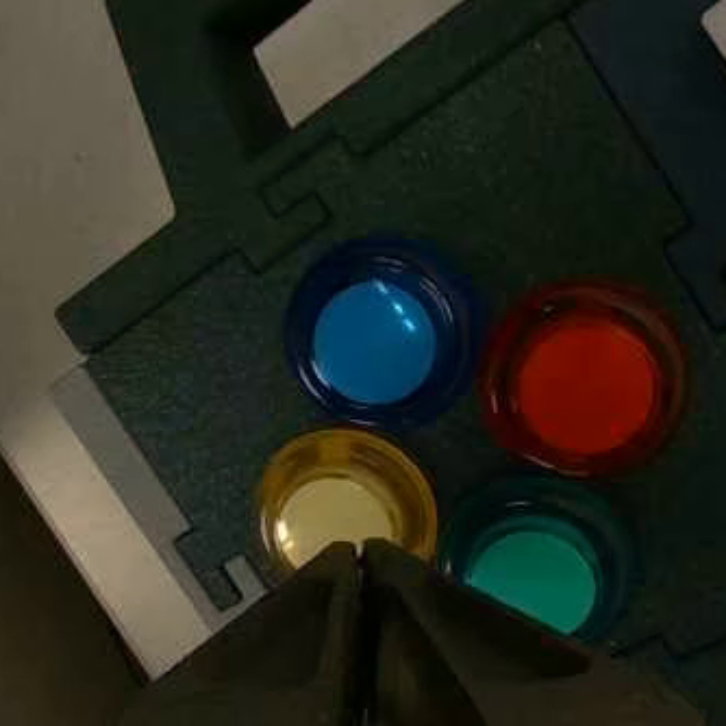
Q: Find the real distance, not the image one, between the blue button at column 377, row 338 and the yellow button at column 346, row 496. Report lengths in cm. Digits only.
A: 2.8
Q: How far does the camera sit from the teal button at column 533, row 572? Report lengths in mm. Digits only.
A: 150
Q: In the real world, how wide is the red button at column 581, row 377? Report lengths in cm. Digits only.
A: 3.0
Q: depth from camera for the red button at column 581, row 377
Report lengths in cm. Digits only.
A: 14.1
